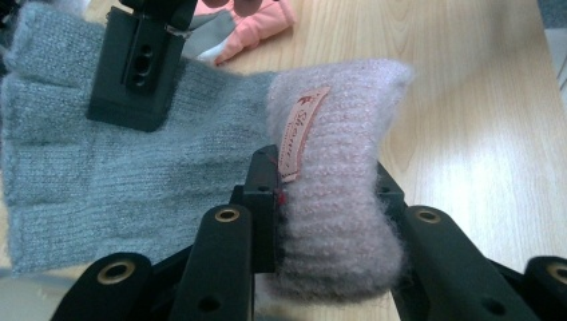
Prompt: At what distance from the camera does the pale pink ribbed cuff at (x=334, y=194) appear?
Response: approximately 7.7 cm

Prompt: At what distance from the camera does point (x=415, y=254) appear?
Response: approximately 6.4 cm

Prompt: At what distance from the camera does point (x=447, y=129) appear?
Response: approximately 25.2 cm

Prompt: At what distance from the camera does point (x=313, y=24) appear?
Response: approximately 33.7 cm

